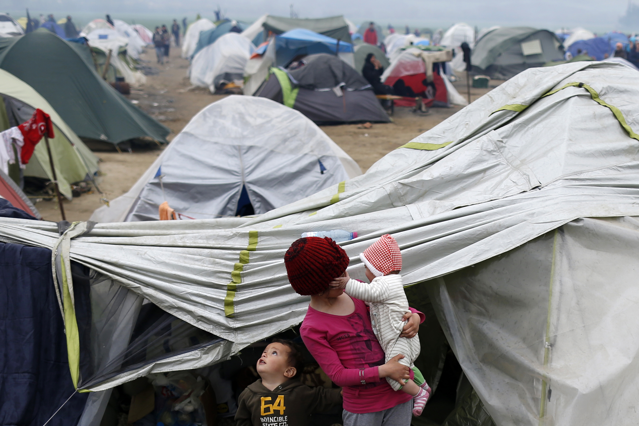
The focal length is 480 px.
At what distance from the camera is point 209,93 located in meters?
17.4

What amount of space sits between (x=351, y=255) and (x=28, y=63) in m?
9.34

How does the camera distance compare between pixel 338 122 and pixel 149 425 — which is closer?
pixel 149 425

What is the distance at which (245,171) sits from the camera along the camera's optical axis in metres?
5.43

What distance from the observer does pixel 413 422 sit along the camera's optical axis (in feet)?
9.66

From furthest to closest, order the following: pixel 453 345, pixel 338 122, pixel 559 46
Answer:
pixel 559 46 → pixel 338 122 → pixel 453 345

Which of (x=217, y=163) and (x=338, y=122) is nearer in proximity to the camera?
(x=217, y=163)

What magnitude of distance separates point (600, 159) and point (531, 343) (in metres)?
1.13

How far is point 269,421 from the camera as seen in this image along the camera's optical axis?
2322mm

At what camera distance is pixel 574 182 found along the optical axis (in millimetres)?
2449

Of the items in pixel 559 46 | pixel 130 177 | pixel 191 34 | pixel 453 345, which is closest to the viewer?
pixel 453 345

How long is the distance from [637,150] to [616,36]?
104ft

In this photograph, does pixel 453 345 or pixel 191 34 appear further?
pixel 191 34

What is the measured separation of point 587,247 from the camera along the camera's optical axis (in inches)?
86.7

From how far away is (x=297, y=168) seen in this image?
5.63 meters

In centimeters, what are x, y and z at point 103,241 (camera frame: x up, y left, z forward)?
(-17, 126, 279)

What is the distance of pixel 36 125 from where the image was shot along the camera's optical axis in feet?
18.2

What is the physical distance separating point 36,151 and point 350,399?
723 cm

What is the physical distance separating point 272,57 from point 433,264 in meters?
13.3

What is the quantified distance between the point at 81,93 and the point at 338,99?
19.4 ft

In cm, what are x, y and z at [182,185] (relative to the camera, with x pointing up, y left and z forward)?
(31, 155, 539)

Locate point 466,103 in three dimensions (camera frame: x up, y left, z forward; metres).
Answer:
(3.27, -4.38, 14.25)

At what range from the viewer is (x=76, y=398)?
268 centimetres
